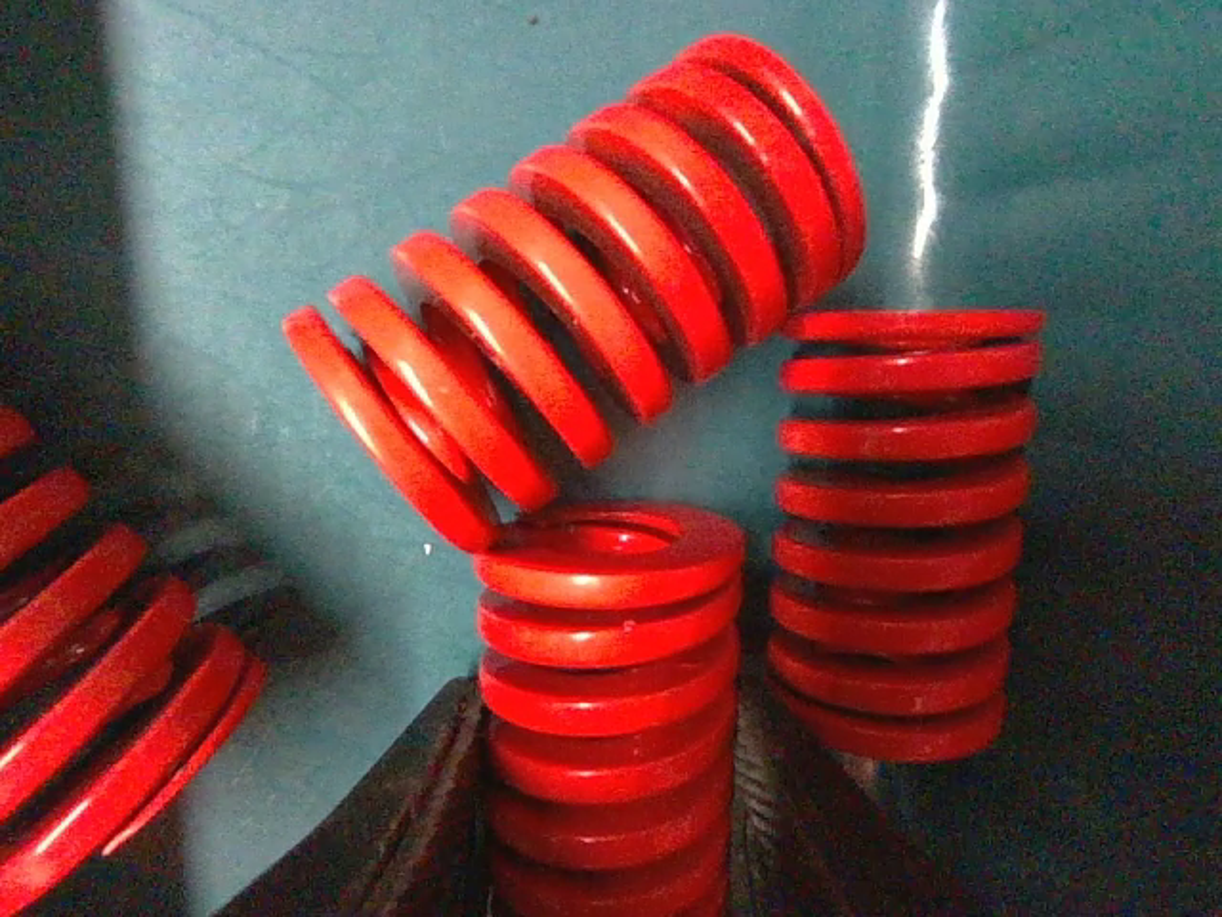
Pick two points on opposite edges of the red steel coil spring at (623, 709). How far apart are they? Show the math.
Real size: about 2.7 cm
Opposite edges: (491, 709), (736, 709)
Apparent size = 736 - 491 = 245 px
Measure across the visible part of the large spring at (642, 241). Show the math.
Real size: about 5.1 cm
Opposite edges: (367, 447), (824, 105)
Apparent size = sqrt((824 - 367)^2 + (447 - 105)^2) = 571 px
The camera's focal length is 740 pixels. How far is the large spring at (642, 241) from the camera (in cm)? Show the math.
Depth = focal length * real size / apparent size = 740 * 5.1 / 571 = 6.6 cm
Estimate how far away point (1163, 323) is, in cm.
7.6
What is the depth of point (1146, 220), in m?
0.077
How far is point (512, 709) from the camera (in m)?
0.075
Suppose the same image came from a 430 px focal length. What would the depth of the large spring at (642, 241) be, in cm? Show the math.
Depth = focal length * real size / apparent size = 430 * 5.1 / 571 = 3.8 cm
